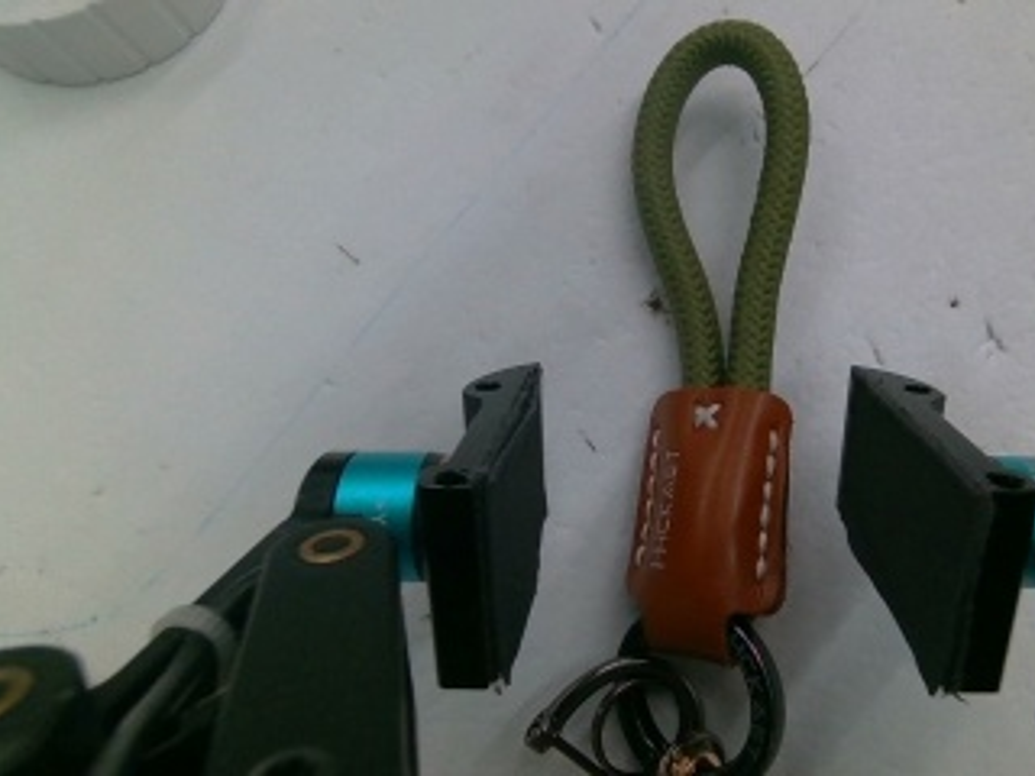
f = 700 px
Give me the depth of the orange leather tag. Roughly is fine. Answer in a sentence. The depth is 4 inches.
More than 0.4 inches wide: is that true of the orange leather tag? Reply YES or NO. YES
